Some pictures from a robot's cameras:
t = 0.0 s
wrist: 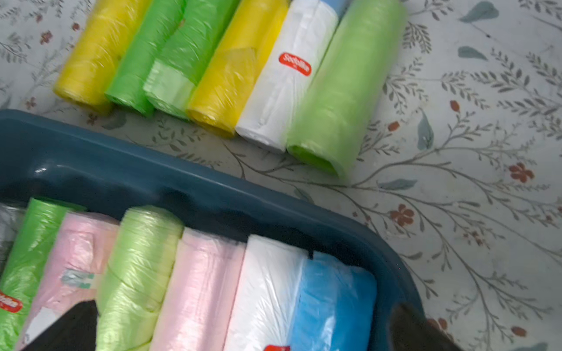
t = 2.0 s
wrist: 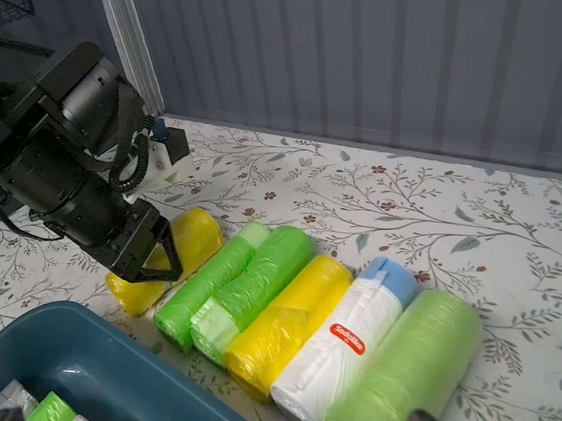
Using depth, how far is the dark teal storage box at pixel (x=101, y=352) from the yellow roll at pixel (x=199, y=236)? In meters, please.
Approximately 0.154 metres
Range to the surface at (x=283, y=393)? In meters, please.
Approximately 0.274 metres
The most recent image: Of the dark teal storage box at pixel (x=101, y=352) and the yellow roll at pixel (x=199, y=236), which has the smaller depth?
The dark teal storage box
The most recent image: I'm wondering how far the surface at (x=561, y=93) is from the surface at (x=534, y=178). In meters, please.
Approximately 0.086 metres
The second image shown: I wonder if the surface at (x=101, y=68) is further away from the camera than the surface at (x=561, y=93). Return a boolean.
False
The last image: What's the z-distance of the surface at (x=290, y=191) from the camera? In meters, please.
Approximately 0.532 metres
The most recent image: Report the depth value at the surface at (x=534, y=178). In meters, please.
Approximately 0.481 metres
